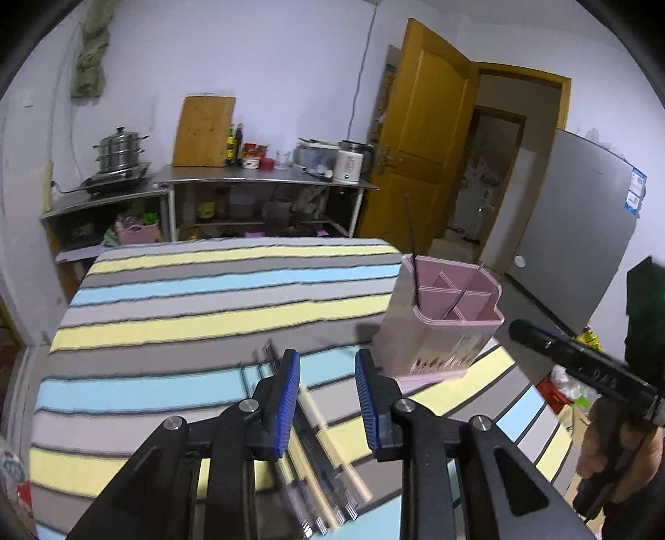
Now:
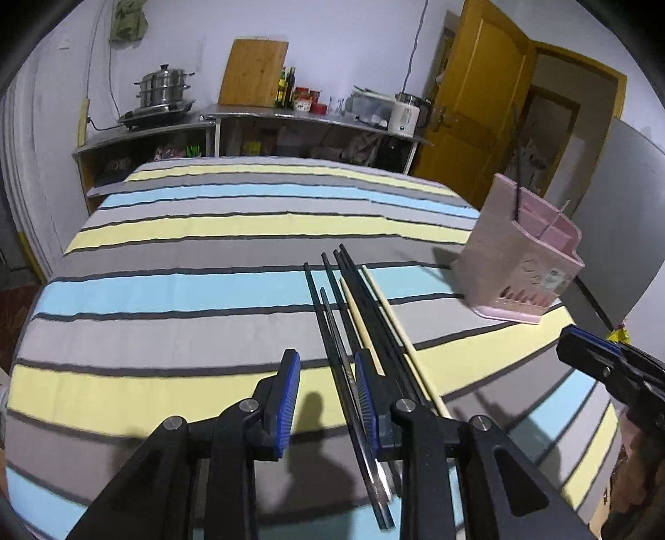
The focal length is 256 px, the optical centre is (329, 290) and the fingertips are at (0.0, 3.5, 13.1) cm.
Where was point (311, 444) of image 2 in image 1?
[268, 497]
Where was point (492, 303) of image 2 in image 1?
[407, 372]
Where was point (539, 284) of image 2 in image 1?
[452, 350]
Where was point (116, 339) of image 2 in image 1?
[108, 430]
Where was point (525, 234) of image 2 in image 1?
[424, 321]
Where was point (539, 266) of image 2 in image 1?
[447, 339]
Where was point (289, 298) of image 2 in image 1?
[228, 394]
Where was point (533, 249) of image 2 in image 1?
[435, 330]
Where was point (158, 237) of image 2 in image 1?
[124, 342]
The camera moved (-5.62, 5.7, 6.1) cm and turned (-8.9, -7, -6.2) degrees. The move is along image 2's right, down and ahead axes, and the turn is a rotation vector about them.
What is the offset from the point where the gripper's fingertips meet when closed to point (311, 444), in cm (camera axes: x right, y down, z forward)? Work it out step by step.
Same point in image 1: (268, 497)
Lens distortion: too large to triangulate
Estimated depth ≈ 13.6 cm
Right of the camera ≈ -1.1 cm
Down from the camera ≈ 9.5 cm
From the fingertips = (right, down, depth) − fingertips = (-1.1, 9.5, 13.6) − (0.0, 3.5, 13.1) = (-1.1, 6.0, 0.5) cm
Between the fingers? no
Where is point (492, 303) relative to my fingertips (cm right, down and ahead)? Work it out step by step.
Same point in image 1: (407, 372)
Lens distortion: too large to triangulate
Estimated depth ≈ 24.4 cm
Right of the camera ≈ 18.2 cm
Down from the camera ≈ 1.4 cm
From the fingertips = (right, down, depth) − fingertips = (18.2, 1.4, 24.4) − (0.0, 3.5, 13.1) = (18.2, -2.1, 11.3) cm
Between the fingers? no
